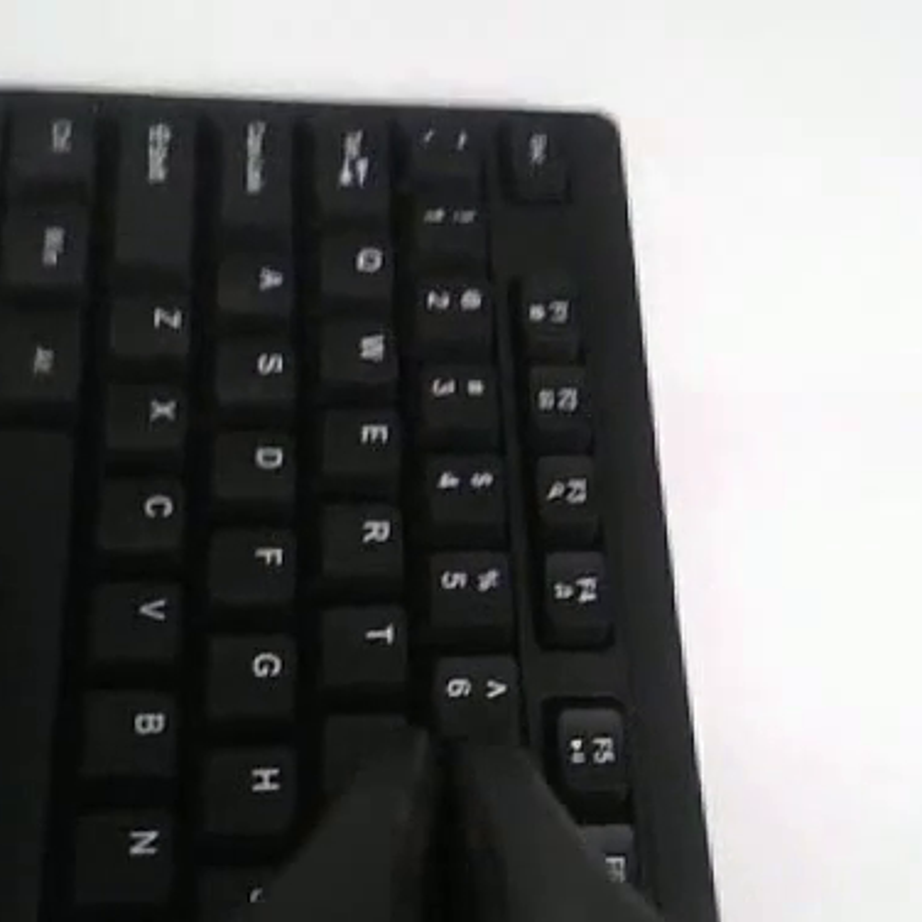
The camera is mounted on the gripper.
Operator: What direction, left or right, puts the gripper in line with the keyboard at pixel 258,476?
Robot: Left.
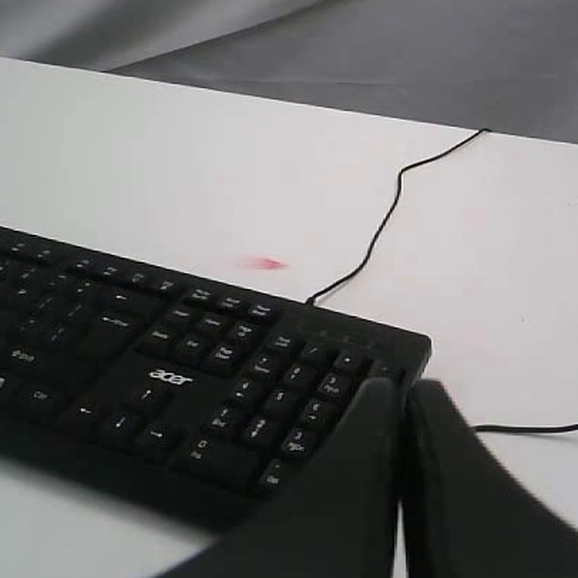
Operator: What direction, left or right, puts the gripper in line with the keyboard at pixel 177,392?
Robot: Left.
